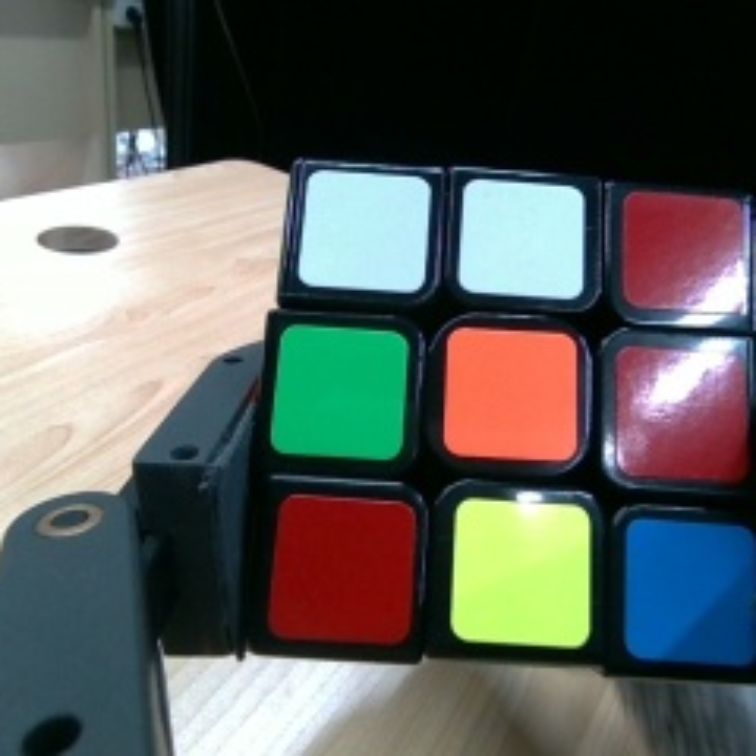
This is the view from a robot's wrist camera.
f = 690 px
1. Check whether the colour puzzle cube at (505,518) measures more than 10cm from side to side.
No.
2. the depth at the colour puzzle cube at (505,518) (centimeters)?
8.1
